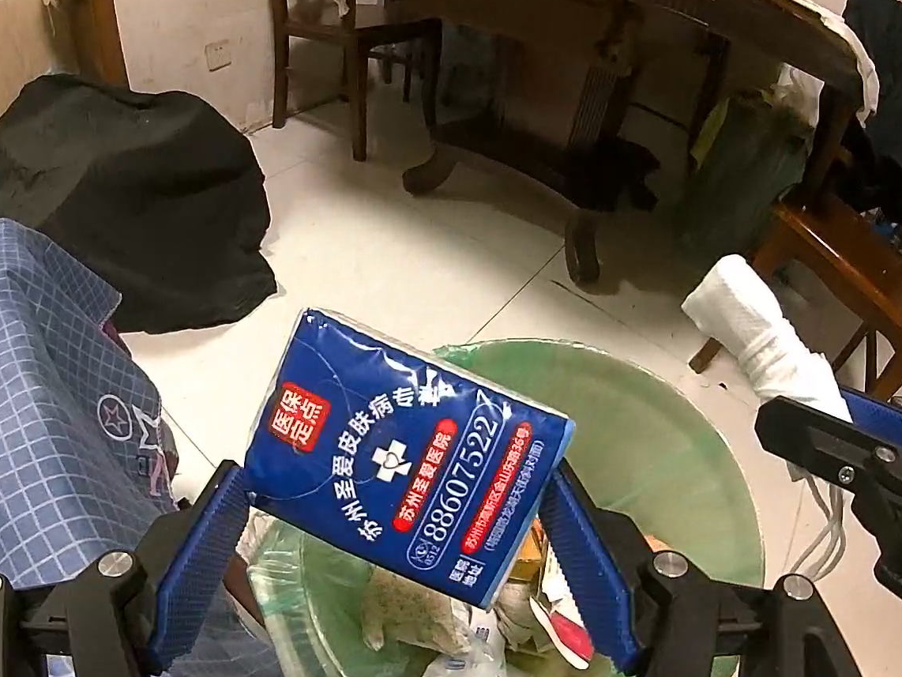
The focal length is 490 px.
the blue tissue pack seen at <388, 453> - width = 6.7 cm
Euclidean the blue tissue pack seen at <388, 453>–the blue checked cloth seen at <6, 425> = 22.1 cm
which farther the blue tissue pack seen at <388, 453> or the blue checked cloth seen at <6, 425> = the blue checked cloth
